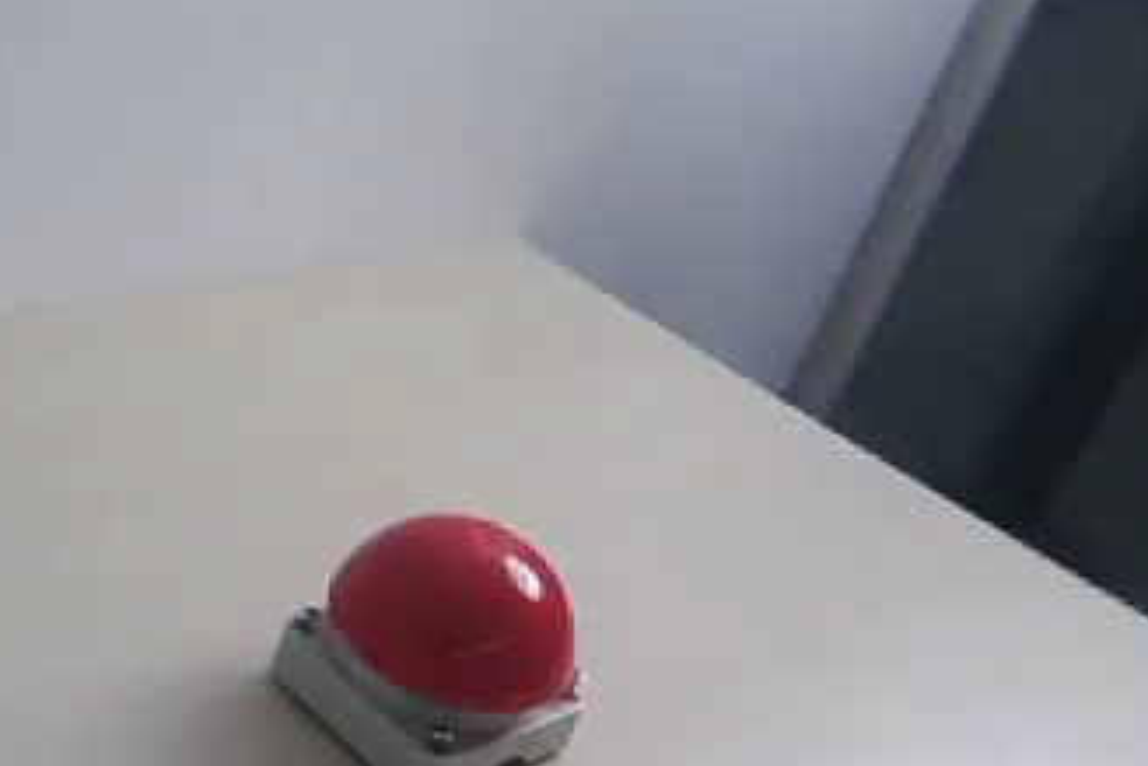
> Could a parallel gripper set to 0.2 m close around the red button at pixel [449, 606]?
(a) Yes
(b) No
a
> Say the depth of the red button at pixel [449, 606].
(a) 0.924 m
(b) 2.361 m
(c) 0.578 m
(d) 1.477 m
c
